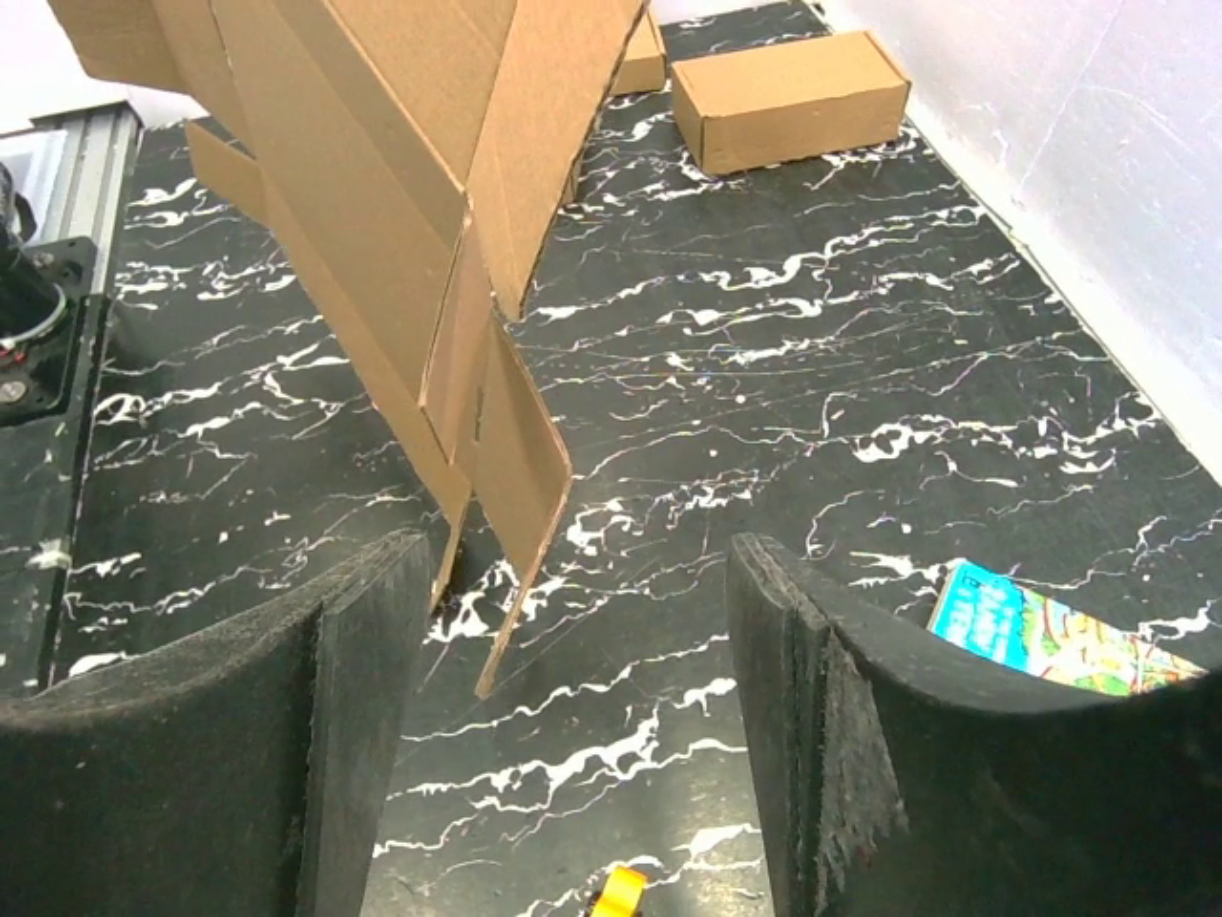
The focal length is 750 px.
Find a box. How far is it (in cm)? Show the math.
Position in the image: (795, 100)
Edges: (678, 122), (907, 79)
Apparent size = sqrt((907 - 678)^2 + (122 - 79)^2) = 233 px
Physical size ≈ 19.3 cm
Distance from the camera = focal length * physical size / apparent size = 750 * 19.3 / 233 = 62.1 cm
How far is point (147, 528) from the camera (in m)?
0.480
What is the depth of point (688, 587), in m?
0.435
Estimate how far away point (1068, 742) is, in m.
0.049
